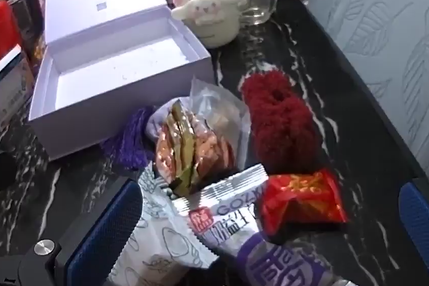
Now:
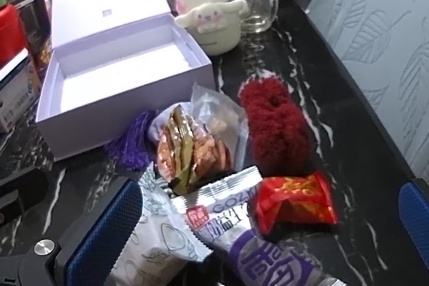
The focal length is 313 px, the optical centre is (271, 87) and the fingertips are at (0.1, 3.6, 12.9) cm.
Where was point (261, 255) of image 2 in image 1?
[271, 260]
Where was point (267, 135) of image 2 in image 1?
[272, 131]
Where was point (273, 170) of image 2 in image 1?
[278, 167]
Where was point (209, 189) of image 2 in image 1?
[212, 189]
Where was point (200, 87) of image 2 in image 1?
[199, 82]
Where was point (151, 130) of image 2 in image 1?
[149, 126]
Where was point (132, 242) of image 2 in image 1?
[131, 248]
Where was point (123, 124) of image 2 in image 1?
[119, 121]
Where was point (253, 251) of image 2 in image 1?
[262, 256]
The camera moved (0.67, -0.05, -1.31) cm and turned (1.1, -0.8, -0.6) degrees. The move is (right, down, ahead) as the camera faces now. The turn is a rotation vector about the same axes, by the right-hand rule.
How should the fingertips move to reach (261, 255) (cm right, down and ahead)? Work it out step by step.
Same point in image 1: (271, 260)
Lens distortion: noticeable, but triangulation still works here
Corrected for the turn = (271, 260) rotated by (-1.1, 0.8, 0.6) degrees = (274, 268)
Parallax in x = 274 − 261 = 13 px
Pixels from centre = 274 − 271 = 3 px
Depth = (focal length × move right − pixels from centre × move ahead) / parallax = (313 × 0.67 − 3 × (-1.31)) / 13 = (209.71 − (-3.93)) / 13 = 213.64 / 13 = 16.4 cm
Right of the camera ≈ -0.6 cm
Down from the camera ≈ 9.8 cm
From the fingertips = (right, down, depth) − fingertips = (-0.6, 9.8, 16.4) − (0.1, 3.6, 12.9) = (-0.7, 6.2, 3.5) cm
Between the fingers? no
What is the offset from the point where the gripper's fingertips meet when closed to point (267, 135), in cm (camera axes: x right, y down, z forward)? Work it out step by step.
Same point in image 1: (272, 131)
Lens distortion: small
Corrected for the turn = (272, 131) rotated by (-1.1, 0.8, 0.6) degrees = (276, 137)
Parallax in x = 276 − 267 = 9 px, too small to triangulate
Depth ≈ 25.0 cm
Right of the camera = (x − centre x) × depth / focal length = (267 − 271) × 25.0 / 313 = -0.3 cm
Down from the camera = (y − centre y) × depth / focal length = (135 − 87) × 25.0 / 313 = 3.8 cm
From the fingertips = (right, down, depth) − fingertips = (-0.3, 3.8, 25.0) − (0.1, 3.6, 12.9) = (-0.4, 0.2, 12.1) cm
Between the fingers? no
